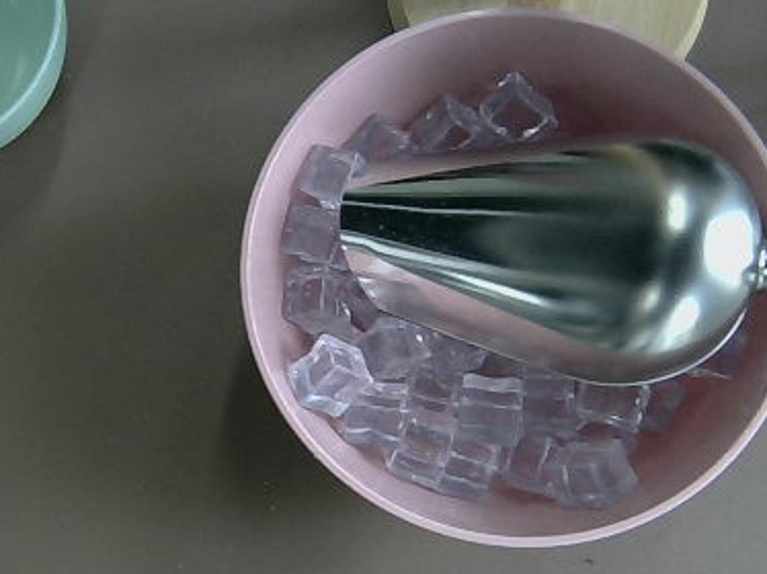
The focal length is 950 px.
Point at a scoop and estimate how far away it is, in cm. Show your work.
Pixel: (606, 263)
Opposite edges: (626, 141), (653, 379)
Size in the image = √((653 − 626)² + (379 − 141)²) = 240 px
Actual size ≈ 8.5 cm
Depth = focal length × actual size ÷ size in the image = 950 × 8.5 ÷ 240 = 33.6 cm
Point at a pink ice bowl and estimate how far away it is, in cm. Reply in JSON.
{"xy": [612, 83], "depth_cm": 37.0}
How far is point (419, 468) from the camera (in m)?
0.381
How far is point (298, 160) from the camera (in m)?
0.373
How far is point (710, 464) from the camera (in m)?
0.327
